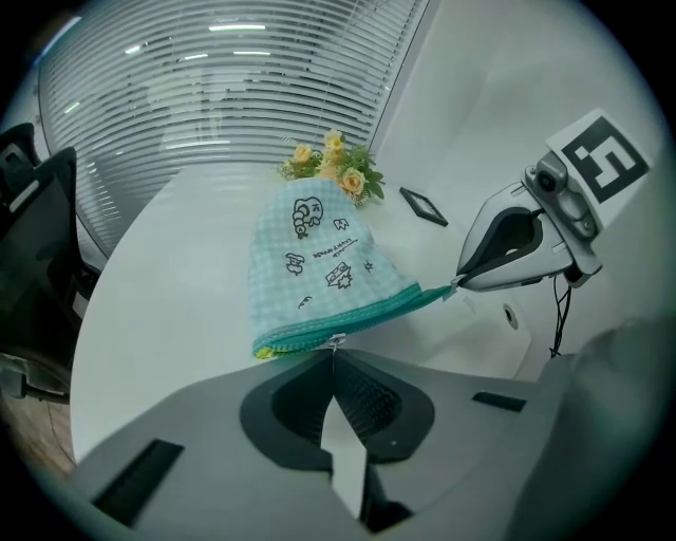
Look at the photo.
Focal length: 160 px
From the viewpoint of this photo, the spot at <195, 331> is 4.3 inches away.
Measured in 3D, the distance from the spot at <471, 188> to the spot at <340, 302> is 22.9 inches.
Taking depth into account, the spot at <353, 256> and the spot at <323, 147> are 16.2 inches apart.
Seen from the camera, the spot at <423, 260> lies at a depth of 10.2 inches.
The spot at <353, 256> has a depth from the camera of 6.1 inches.
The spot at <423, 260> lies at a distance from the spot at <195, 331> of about 12.7 inches.
